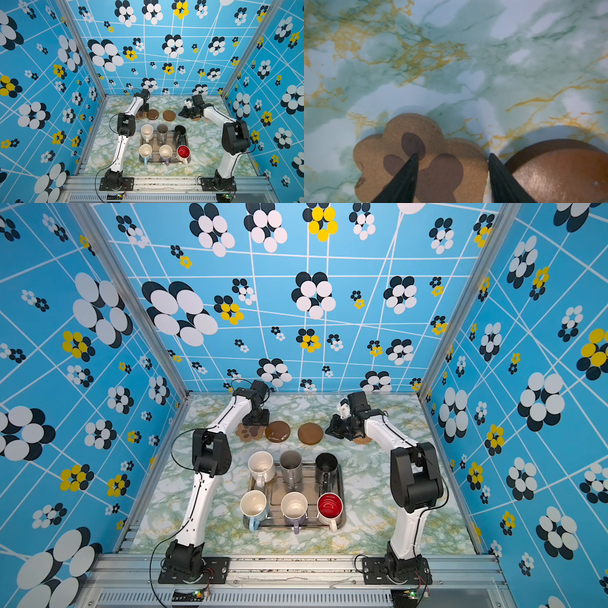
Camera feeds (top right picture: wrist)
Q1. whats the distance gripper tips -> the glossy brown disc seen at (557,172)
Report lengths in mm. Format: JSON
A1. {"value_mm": 79}

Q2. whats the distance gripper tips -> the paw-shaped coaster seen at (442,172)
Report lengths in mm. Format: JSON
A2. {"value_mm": 16}

